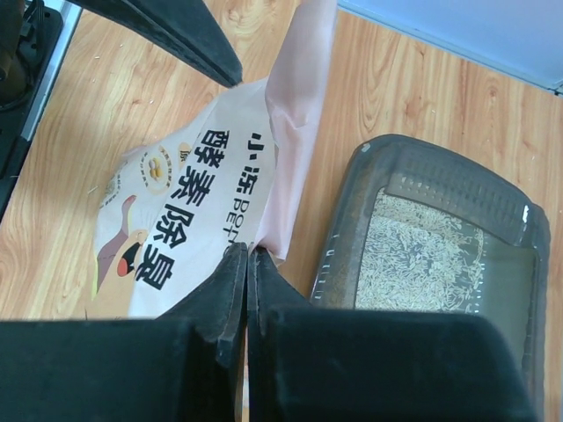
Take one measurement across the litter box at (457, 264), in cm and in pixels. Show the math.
True span ≈ 25.2 cm
Edges: (337, 204), (544, 309)
Span in pixels = √((544 - 337)² + (309 - 204)²) = 232 px
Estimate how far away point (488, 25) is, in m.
0.542
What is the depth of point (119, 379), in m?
0.031
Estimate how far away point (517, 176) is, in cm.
52.9
